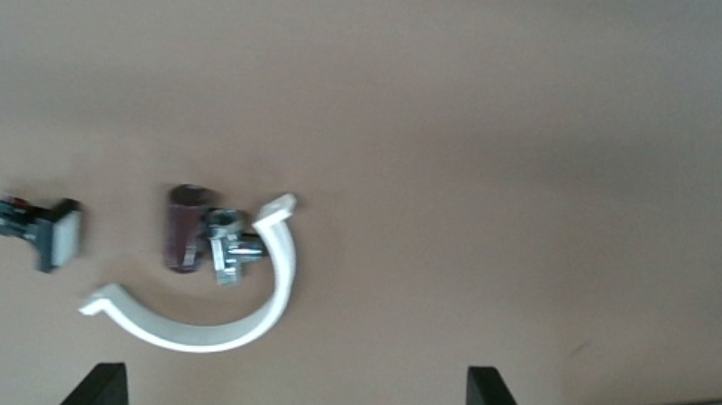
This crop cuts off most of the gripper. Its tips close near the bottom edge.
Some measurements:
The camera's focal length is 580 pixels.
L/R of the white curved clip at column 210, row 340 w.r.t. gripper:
left
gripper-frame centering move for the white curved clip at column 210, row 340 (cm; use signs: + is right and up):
-9, -10
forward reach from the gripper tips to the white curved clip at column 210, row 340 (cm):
30
